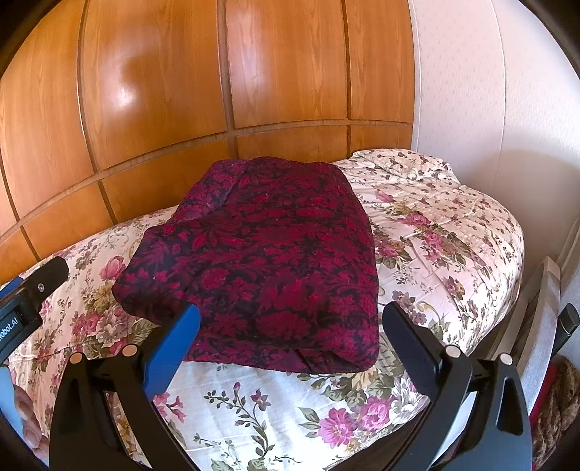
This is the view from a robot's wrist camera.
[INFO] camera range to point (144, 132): 434 millimeters
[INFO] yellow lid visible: False
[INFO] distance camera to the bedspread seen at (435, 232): 375 millimeters
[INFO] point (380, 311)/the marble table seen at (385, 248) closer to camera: Not in frame
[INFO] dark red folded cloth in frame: True
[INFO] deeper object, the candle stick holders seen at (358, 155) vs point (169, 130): Not visible
